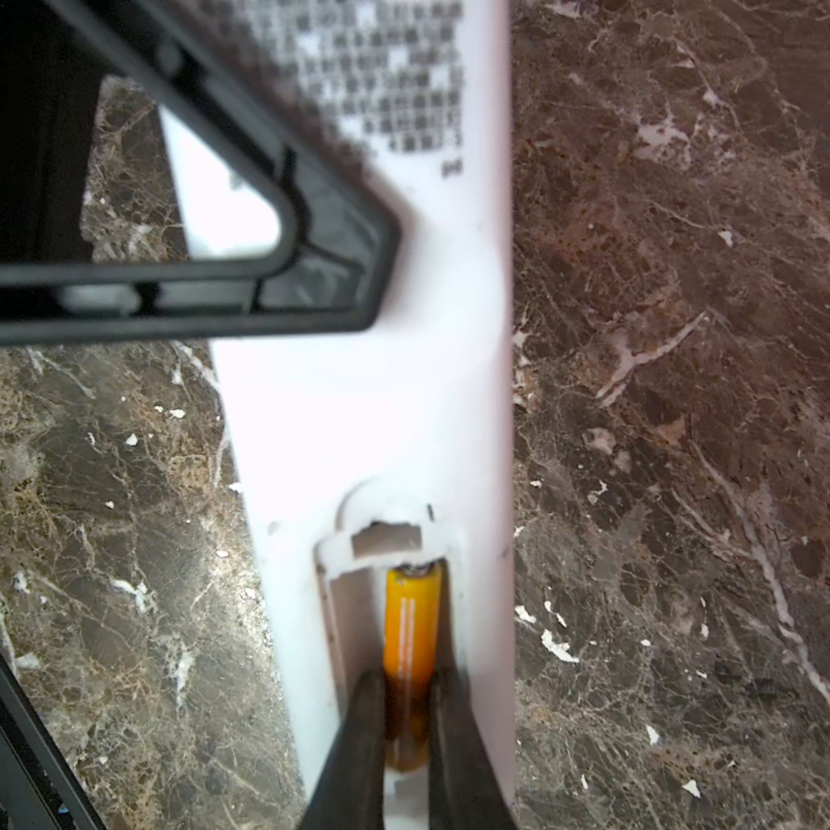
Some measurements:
Working rightmost-first in the camera view, which should be grasped before the other, the marble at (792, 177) or the orange battery at (410, 583)?
a) the orange battery
b) the marble
b
From the camera's view, which side of the orange battery at (410, 583) faces away from the marble, right or left, so a sideways reach there won't hit the marble?
a) right
b) left
b
If a cord tied at the lens exactly reached the orange battery at (410, 583), would it be too short for the marble?
a) yes
b) no
a
By the rule that equal-sized things look smaller with distance, which of two equal-sized objects at these positions would seem smallest, the marble or the orange battery at (410, 583)?
a) the marble
b) the orange battery
a
